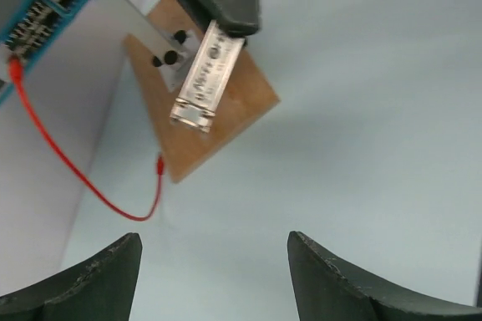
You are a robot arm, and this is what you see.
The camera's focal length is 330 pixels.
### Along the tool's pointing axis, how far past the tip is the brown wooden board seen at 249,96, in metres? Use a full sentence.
Measured along the approach axis, the fingertips are short of the brown wooden board seen at 249,96 by 0.368 m.

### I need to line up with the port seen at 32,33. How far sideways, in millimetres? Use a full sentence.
The sideways correction needed to align the end effector with the port seen at 32,33 is 185 mm left.

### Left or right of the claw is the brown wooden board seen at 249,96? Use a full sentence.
To grasp the brown wooden board seen at 249,96, the jaws have to slide right.

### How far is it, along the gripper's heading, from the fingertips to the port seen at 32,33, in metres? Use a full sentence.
Projected onto the approach axis, the distance from the fingertips to the port seen at 32,33 comes to 0.260 m.

